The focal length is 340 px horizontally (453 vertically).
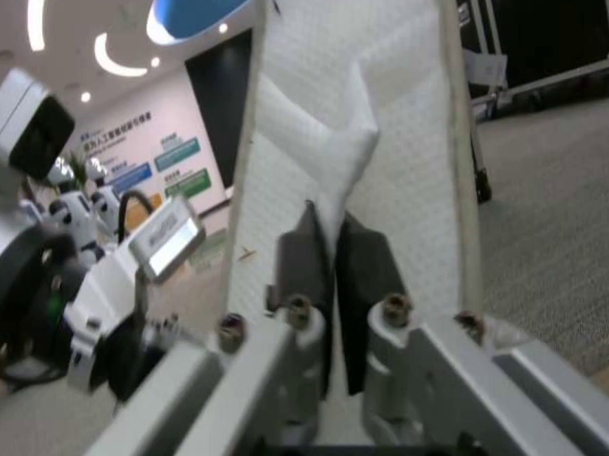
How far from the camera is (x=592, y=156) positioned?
3.956 ft

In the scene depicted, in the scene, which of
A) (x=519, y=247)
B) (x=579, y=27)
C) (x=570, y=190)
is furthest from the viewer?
(x=579, y=27)

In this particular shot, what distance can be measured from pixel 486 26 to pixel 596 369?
1.89 metres

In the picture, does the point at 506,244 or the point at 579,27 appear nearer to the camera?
the point at 506,244

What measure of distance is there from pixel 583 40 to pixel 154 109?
5.42 m

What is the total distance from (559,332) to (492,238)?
437 millimetres

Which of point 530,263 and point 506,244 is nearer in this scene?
point 530,263

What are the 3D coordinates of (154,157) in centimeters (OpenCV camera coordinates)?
(-246.2, -86.1, 535.3)

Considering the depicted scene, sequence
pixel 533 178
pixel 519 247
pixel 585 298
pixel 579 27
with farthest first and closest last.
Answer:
pixel 579 27, pixel 533 178, pixel 519 247, pixel 585 298

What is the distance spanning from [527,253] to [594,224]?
0.16 meters

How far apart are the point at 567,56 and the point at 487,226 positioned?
1.19 m

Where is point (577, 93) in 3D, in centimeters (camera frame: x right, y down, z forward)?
(150.8, -56.1, 186.3)

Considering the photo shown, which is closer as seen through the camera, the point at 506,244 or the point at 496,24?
the point at 506,244

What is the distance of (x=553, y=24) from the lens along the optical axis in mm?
1772

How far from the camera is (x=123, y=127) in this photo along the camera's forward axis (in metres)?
5.39

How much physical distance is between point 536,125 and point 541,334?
1531 mm

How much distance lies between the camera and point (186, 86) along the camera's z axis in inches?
211.89

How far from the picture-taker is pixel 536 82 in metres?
1.94

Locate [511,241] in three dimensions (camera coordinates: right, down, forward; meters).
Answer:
(0.613, 0.029, 0.994)

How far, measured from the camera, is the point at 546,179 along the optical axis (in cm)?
121.6

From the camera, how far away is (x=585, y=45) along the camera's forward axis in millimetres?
1669

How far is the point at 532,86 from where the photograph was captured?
1.97 meters

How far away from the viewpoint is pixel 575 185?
108.1 centimetres
